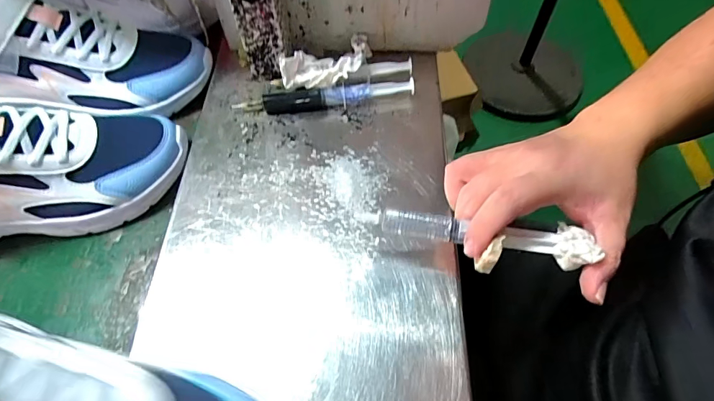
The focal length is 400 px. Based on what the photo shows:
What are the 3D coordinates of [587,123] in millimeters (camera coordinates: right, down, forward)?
(168, -56, 295)

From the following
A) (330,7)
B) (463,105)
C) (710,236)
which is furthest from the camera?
(463,105)

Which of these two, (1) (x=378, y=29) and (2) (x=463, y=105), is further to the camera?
(2) (x=463, y=105)

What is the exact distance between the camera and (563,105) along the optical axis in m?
1.417

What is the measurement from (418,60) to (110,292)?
36.8 cm

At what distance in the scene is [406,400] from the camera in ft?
0.879

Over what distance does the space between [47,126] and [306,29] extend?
0.248 m

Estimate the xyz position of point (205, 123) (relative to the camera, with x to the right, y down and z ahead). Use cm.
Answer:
(-14.7, -7.4, 39.2)

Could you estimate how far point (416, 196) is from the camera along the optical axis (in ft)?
1.137

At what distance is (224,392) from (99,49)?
1.158 ft

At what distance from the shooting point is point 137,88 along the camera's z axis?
0.403m

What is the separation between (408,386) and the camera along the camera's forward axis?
10.69 inches

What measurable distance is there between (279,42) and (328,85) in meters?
0.061

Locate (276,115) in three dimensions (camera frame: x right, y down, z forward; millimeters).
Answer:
(-79, -84, 396)

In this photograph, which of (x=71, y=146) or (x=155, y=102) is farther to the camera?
(x=155, y=102)

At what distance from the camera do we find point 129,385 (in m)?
0.186

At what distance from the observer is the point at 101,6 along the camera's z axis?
464 millimetres

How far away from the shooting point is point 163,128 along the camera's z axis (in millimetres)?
368

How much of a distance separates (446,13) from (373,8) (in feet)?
0.239

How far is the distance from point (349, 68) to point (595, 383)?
317 millimetres

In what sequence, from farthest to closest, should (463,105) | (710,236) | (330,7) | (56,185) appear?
(463,105)
(330,7)
(56,185)
(710,236)

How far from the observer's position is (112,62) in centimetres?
39.6
